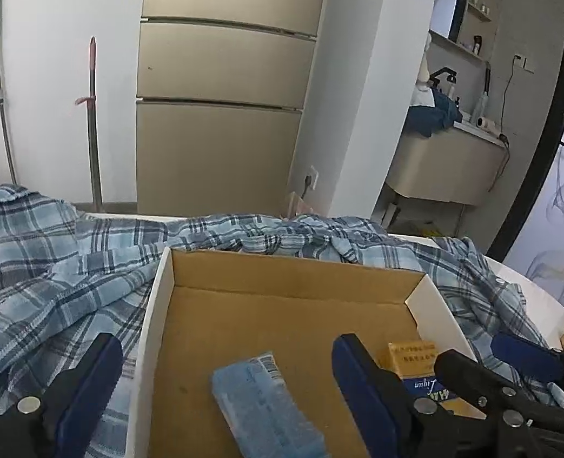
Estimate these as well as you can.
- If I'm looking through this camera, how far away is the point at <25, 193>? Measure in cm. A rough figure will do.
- It's 26 cm away.
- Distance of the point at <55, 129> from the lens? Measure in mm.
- Roughly 1200 mm from the viewpoint.
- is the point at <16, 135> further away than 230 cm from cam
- Nope
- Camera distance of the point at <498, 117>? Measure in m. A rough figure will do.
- That's 1.66 m.
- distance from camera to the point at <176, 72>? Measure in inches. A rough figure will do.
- It's roughly 33 in from the lens.
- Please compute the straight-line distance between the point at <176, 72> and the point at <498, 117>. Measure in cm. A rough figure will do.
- approx 186 cm
